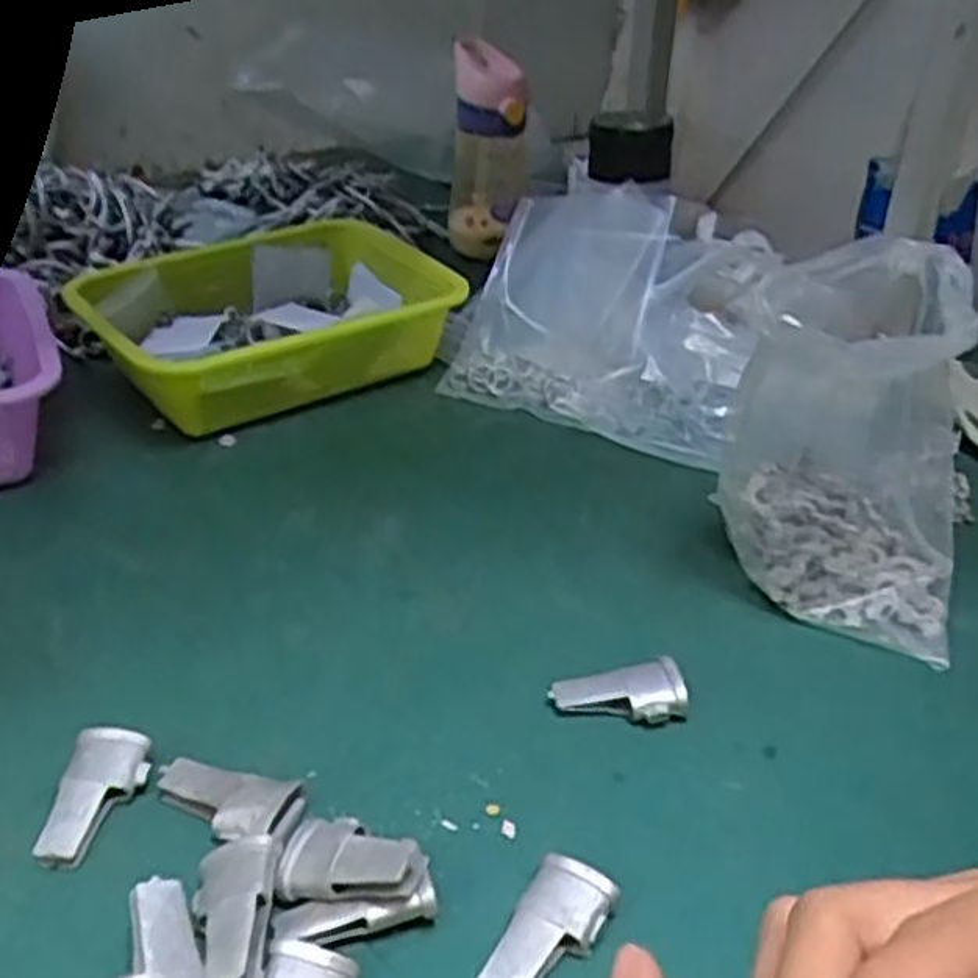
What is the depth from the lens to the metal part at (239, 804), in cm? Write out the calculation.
Edge pixels: (156, 785), (300, 815)
True size parallel to the image plane ~ 6.5 cm
Apparent size = sqrt((300 - 156)**2 + (815 - 785)**2) = 147 px
Focal length ~ 1040 px
Depth = focal length * true size / apparent size = 1040 * 6.5 / 147 = 46.0 cm
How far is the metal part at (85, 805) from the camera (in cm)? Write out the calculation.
Edge pixels: (125, 728), (68, 867)
True size parallel to the image plane ~ 6.6 cm
Apparent size = sqrt((125 - 68)**2 + (867 - 728)**2) = 150 px
Depth = focal length * true size / apparent size = 1040 * 6.6 / 150 = 45.8 cm
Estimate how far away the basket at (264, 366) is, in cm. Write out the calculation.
Edge pixels: (111, 358), (465, 282)
True size parallel to the image plane ~ 28.6 cm
Apparent size = sqrt((465 - 111)**2 + (358 - 282)**2) = 362 px
Depth = focal length * true size / apparent size = 1040 * 28.6 / 362 = 82.2 cm
